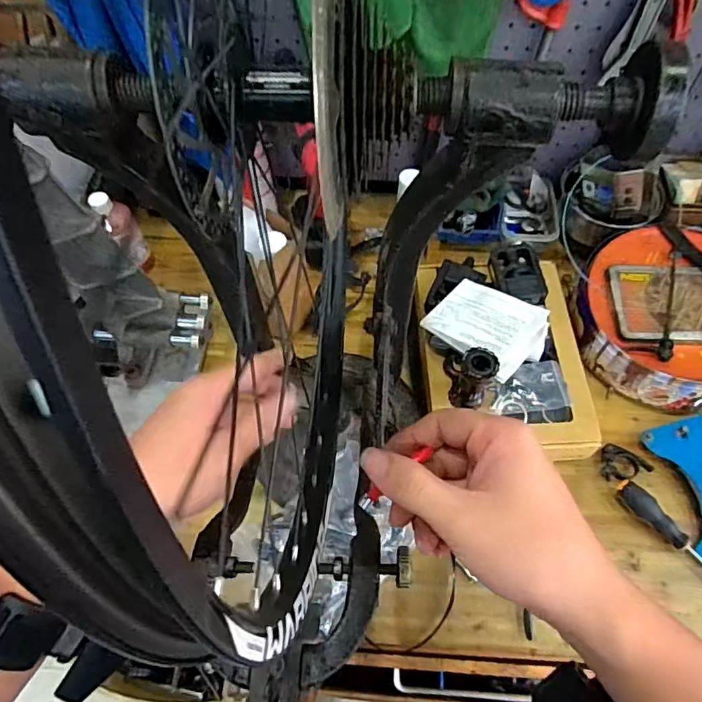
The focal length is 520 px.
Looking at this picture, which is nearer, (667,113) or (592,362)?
(667,113)

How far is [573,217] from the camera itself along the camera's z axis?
90.6 cm

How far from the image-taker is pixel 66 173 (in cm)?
53.8

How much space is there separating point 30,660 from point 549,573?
0.871ft

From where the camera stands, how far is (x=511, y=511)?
222mm

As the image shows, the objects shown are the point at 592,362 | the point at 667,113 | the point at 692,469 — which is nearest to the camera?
the point at 667,113

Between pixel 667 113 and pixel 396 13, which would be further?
pixel 396 13

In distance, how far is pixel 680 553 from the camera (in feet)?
2.071

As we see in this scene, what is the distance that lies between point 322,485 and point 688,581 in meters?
0.531

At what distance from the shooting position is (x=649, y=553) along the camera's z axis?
639 millimetres

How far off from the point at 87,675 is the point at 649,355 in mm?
724

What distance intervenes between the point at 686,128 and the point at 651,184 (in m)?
0.155

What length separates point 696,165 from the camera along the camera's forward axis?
0.875 metres

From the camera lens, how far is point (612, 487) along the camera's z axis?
27.04 inches

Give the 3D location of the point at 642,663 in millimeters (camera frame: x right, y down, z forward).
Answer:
(124, 134, 202)

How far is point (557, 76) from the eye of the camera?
0.922ft

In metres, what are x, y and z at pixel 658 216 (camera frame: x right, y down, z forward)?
(0.488, -0.205, 0.828)

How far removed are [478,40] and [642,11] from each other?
0.678 ft

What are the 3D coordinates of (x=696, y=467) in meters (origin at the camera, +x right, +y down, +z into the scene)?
(0.473, 0.163, 0.674)

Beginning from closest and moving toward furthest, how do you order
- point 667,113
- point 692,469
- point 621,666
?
point 621,666 → point 667,113 → point 692,469

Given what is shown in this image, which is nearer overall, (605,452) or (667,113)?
(667,113)

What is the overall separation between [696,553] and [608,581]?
553 millimetres

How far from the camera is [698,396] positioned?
70.1 centimetres
